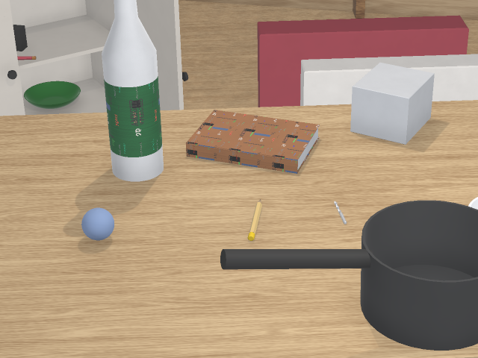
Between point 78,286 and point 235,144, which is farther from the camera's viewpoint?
point 235,144

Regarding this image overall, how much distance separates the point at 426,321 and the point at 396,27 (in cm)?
209.5

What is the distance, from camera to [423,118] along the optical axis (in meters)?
1.587

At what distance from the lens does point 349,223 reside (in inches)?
53.11

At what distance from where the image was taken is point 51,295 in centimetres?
121.9

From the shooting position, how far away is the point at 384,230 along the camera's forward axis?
1211mm

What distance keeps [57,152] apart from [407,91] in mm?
541

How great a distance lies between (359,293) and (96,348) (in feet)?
1.052

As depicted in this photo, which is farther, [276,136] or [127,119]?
[276,136]

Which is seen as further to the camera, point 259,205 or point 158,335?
point 259,205

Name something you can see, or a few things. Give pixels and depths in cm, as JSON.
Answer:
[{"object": "box", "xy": [391, 102], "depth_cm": 152.0}, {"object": "book", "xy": [253, 141], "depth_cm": 151.1}]

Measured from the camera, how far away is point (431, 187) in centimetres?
142.7

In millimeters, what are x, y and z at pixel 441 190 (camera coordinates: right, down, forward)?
(286, 16, 1420)

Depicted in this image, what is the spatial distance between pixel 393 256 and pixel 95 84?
7.546 ft

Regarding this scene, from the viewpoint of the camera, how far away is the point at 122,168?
145.2cm

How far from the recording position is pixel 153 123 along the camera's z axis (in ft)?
4.678

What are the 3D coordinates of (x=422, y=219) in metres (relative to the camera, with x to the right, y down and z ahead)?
(0.223, 0.050, 1.224)

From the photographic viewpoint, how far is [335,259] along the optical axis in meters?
1.105
